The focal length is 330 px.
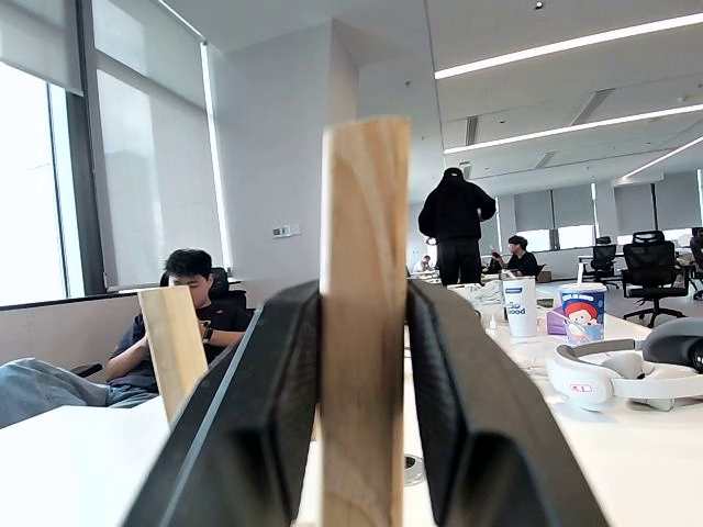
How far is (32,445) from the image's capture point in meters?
0.528

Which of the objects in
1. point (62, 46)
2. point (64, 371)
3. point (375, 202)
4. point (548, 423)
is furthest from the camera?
point (62, 46)

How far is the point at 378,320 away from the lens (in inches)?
3.26

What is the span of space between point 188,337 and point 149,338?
0.024m

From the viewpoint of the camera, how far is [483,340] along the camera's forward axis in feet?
0.221

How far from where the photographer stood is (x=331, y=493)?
8.6 cm

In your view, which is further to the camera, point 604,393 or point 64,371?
point 64,371

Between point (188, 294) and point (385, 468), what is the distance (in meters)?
0.221

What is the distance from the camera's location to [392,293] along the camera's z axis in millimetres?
83

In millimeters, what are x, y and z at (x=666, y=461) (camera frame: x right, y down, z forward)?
(325, 194, 346)

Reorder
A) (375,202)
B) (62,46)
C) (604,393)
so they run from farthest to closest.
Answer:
1. (62,46)
2. (604,393)
3. (375,202)

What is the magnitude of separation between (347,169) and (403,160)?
14mm

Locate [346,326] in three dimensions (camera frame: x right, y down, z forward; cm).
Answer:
(-0.3, 1.2, 8.4)

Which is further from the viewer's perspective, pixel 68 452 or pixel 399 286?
pixel 68 452

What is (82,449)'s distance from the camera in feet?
1.651

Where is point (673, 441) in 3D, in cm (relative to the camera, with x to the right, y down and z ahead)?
(36.4, 19.0, 37.9)

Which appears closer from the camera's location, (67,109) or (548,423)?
(548,423)

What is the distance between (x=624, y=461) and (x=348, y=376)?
43.5 centimetres

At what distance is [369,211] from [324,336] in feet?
0.110

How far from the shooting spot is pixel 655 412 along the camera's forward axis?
0.452 m

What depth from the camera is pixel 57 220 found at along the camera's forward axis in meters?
1.789

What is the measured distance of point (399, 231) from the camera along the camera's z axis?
0.273 ft

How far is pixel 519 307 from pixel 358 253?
0.985 meters
